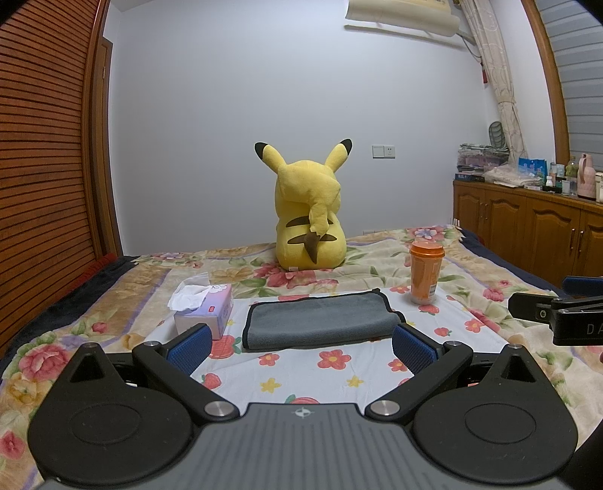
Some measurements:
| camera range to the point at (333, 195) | 33.3in |
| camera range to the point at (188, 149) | 65.8in |
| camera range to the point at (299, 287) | 30.7in |
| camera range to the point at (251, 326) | 20.5in |
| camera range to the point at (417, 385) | 2.7in |
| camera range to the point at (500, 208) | 55.5in |
